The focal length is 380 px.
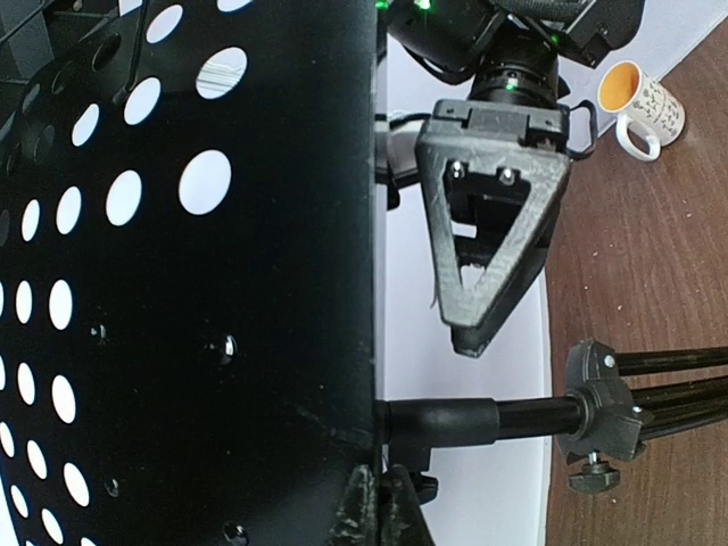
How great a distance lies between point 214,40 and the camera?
0.117m

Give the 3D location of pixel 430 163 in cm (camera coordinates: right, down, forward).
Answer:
(2.4, -5.1, 15.4)

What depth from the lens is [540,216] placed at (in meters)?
0.138

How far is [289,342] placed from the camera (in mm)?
103

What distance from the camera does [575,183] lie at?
0.651m

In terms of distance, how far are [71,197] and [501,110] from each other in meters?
0.199

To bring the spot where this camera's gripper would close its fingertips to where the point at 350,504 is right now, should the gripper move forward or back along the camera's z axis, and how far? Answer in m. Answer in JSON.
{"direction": "back", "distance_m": 0.021}

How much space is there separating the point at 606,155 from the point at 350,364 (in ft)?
2.234

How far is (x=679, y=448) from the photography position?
33.1 centimetres

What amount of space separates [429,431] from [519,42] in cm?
22.3

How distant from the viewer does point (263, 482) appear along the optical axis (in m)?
0.104

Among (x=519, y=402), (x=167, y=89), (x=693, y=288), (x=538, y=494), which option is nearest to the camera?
(x=167, y=89)

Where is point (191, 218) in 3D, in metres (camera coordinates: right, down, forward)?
(-0.059, -0.021, 0.114)

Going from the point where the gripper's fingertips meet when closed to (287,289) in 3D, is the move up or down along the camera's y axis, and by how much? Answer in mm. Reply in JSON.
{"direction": "up", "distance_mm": 52}

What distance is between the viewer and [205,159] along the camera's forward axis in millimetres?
114

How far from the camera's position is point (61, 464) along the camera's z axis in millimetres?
132

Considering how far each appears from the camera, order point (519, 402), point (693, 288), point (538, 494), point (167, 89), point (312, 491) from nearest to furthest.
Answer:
1. point (312, 491)
2. point (167, 89)
3. point (519, 402)
4. point (693, 288)
5. point (538, 494)

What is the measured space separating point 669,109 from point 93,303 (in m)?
0.644

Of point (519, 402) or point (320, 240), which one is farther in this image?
point (519, 402)

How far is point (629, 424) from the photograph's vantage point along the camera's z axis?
13.1 cm

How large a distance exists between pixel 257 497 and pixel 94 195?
13.4 cm

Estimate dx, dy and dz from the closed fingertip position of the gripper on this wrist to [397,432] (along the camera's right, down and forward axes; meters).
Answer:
(0.008, 0.005, 0.049)

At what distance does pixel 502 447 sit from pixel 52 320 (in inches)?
23.89

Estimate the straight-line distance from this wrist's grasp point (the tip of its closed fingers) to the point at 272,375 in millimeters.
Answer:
42

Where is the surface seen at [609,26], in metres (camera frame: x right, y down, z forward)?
(0.133, -0.145, 0.154)

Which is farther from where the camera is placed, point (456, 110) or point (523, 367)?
point (523, 367)

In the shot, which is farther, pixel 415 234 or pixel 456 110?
pixel 415 234
